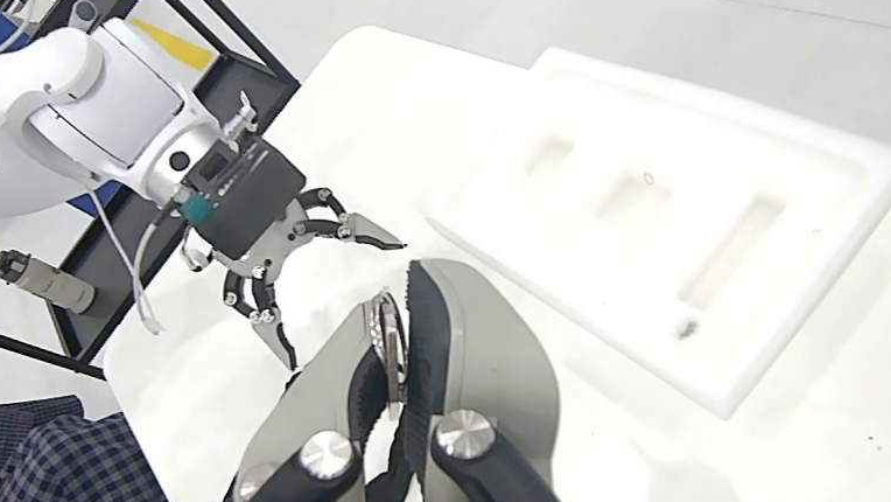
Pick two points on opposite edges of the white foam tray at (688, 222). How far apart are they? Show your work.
Physical size ≈ 21.1 cm
Opposite edges: (582, 326), (732, 96)
Size in the image = √((732 - 582)² + (326 - 96)²) = 275 px
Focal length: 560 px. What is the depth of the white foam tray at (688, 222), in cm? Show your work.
Distance = focal length · physical size / size in the image = 560 · 21.1 / 275 = 43.0 cm
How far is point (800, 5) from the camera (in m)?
1.076
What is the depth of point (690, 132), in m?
0.427
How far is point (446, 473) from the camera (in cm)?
8.3
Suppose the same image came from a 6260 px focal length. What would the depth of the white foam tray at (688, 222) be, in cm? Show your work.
Distance = focal length · physical size / size in the image = 6260 · 21.1 / 275 = 480.3 cm
